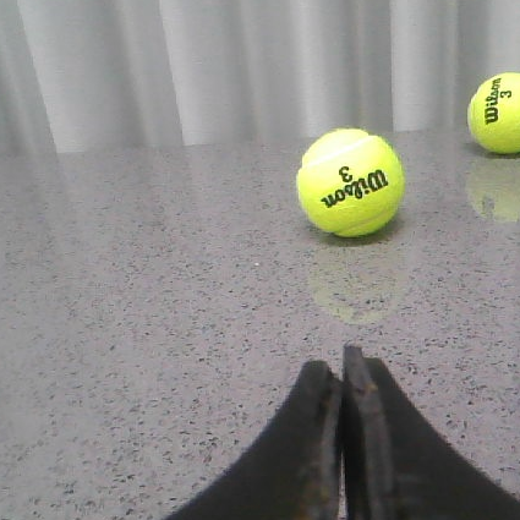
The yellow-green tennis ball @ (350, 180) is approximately 6.6 centimeters in width.
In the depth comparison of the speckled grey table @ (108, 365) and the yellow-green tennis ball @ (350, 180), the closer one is the speckled grey table.
